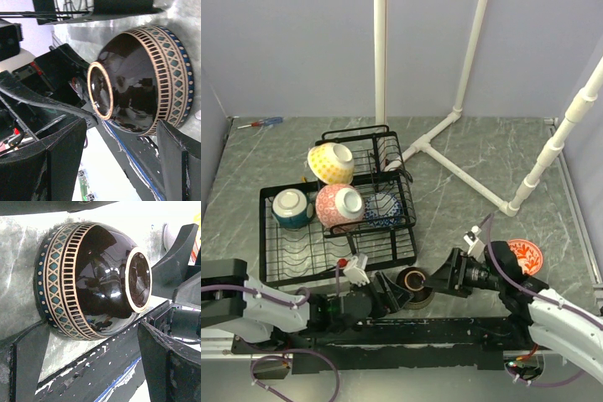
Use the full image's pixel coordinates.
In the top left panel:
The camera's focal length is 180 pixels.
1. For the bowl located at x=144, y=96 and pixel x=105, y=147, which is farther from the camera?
Pixel x=105, y=147 lies farther out.
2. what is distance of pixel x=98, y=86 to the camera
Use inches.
Approximately 6.2 inches.
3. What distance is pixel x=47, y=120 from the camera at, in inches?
About 8.7 inches from the camera.
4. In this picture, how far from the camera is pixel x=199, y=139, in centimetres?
About 14.5 centimetres.
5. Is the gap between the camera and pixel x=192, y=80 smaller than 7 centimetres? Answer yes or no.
no
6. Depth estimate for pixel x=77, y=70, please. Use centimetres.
The depth is 27.8 centimetres.
